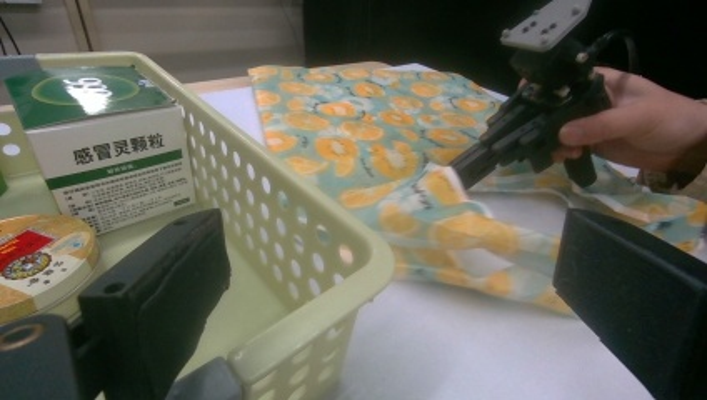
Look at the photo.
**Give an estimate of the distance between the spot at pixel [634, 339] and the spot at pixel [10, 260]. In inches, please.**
9.6

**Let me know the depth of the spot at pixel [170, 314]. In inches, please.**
2.6

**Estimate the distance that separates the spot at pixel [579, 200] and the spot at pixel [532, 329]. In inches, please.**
6.8

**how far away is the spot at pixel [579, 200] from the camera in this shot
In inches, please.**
13.0

